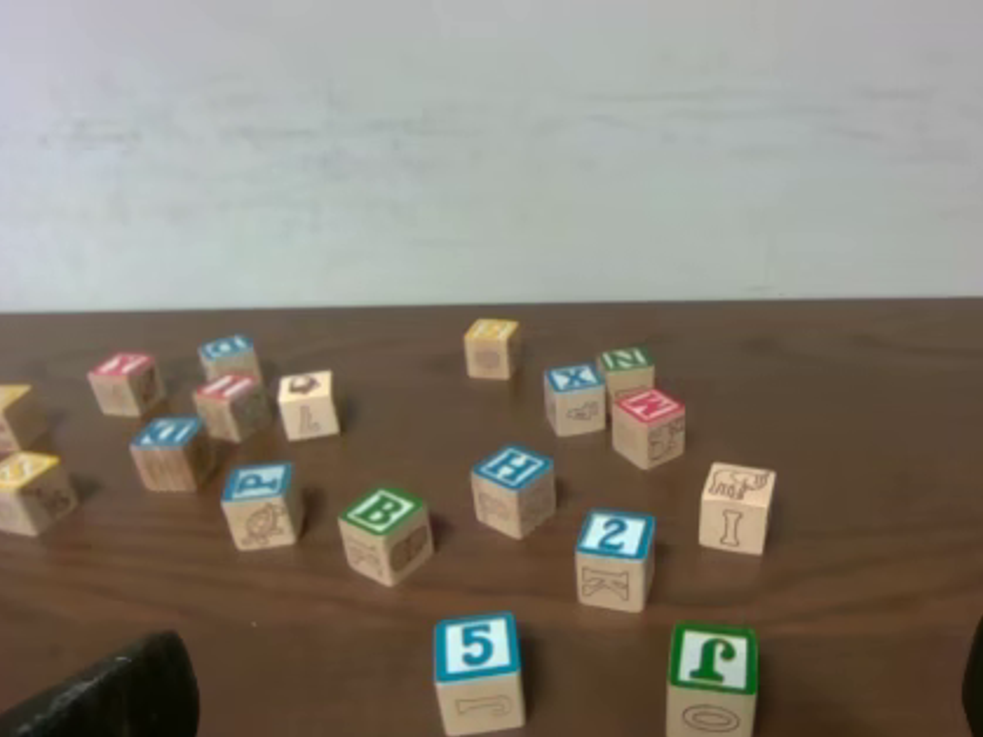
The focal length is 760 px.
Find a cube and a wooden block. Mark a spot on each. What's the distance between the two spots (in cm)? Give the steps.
Cube: pixel (388, 524), depth ≈ 33.6 cm
Wooden block: pixel (737, 489), depth ≈ 34.8 cm
Gap across the image ≈ 15.8 cm
Depth gap = 34.8 − 33.6 = 1.2 cm
Total distance = √(gap across the image² + depth gap²) = √(15.8² + 1.2²) = 15.8 cm
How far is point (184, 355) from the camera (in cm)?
56.5
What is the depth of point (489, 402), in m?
0.487
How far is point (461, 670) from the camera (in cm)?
26.7
